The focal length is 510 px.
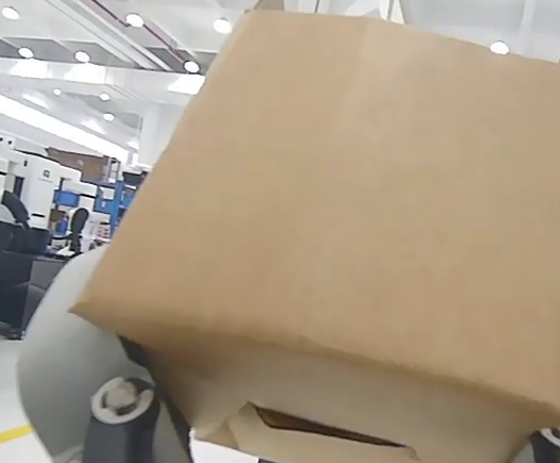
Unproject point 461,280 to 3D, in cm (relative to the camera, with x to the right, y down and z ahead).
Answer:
(3.2, 0.8, 8.6)

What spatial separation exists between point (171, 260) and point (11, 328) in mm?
4987

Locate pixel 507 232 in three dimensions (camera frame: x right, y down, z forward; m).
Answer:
(0.042, 0.000, 0.090)

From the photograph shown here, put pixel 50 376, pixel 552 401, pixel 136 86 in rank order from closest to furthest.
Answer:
pixel 552 401 → pixel 50 376 → pixel 136 86

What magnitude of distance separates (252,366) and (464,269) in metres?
0.042

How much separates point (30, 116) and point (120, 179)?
1.247 metres

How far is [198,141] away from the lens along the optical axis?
0.108m

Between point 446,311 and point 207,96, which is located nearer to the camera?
point 446,311

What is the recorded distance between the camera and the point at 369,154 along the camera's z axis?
10.1cm

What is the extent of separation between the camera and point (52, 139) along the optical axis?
649.4 cm

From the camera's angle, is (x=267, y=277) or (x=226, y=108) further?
(x=226, y=108)

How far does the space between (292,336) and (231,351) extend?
0.040 ft

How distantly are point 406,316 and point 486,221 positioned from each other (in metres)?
0.025

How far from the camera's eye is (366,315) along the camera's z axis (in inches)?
3.30

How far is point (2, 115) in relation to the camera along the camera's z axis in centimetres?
643.3

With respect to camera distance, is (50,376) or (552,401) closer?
(552,401)

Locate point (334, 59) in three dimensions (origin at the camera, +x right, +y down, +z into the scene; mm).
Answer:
(12, -38, 117)

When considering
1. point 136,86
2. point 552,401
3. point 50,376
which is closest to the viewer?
point 552,401

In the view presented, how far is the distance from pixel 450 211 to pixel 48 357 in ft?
0.261

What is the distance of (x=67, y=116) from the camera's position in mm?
6569

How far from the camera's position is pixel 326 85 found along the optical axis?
11.3 centimetres

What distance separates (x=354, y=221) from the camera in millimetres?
94

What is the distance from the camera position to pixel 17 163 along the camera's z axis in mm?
4524
